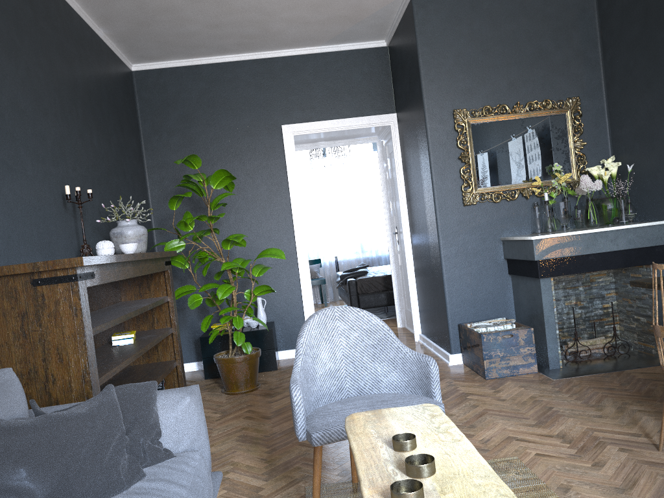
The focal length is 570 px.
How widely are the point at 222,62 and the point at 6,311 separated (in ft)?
12.6

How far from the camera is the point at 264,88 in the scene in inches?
221

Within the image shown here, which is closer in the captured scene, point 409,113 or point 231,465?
point 231,465

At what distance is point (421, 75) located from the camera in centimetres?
457

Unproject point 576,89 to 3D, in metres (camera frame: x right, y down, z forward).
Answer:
(1.98, -1.37, 4.66)

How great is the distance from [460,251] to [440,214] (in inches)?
13.3

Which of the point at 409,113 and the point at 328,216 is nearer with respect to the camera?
the point at 409,113

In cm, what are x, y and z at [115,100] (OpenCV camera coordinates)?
(-182, -133, 485)

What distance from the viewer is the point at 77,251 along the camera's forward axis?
3.59 meters

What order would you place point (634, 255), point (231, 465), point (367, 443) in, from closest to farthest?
point (367, 443), point (231, 465), point (634, 255)

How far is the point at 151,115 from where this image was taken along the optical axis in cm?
555

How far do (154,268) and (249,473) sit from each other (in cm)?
152

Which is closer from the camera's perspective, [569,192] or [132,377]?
[132,377]

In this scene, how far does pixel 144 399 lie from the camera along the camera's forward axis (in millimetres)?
2087

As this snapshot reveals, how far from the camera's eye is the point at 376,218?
10242mm

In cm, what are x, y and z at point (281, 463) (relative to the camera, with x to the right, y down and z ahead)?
(-26, 106, 297)

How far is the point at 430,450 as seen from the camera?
4.90ft

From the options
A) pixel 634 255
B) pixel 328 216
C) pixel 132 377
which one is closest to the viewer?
pixel 132 377

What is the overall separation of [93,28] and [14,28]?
1.48 metres

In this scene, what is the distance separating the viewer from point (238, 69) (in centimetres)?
559

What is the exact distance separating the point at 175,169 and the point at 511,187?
3.12 metres

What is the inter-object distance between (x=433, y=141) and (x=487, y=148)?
44 cm

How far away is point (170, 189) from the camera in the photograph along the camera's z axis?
5581mm
